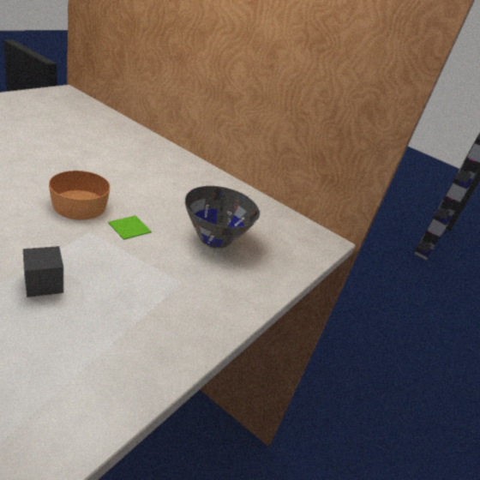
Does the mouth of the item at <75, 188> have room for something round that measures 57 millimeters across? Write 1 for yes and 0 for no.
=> 1
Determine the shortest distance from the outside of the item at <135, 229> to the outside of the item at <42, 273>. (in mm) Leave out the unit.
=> 157
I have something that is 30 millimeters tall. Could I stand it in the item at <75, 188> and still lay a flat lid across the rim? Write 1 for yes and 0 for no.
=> 1
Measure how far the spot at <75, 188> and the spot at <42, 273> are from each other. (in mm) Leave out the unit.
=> 347
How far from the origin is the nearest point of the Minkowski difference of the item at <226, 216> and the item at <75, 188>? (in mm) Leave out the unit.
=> 167
